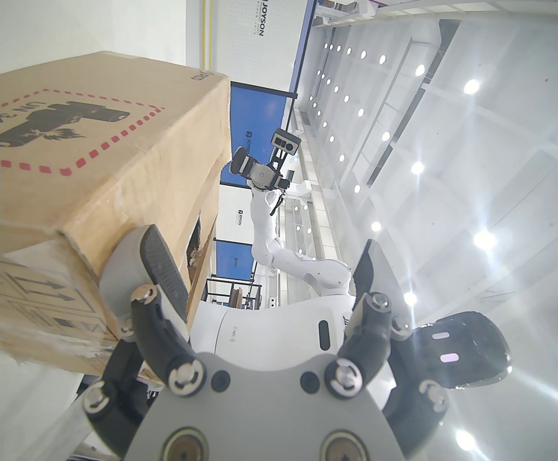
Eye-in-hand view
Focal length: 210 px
Out of the spot at (94, 146) and the spot at (60, 58), closest to the camera is the spot at (94, 146).
Out of the spot at (479, 113) and the spot at (472, 413), closest to the camera is the spot at (472, 413).
Out of the spot at (346, 89) and the spot at (427, 58), closest to the camera is the spot at (427, 58).
Straight-line distance, the spot at (60, 58) to the spot at (346, 89): 767 centimeters.
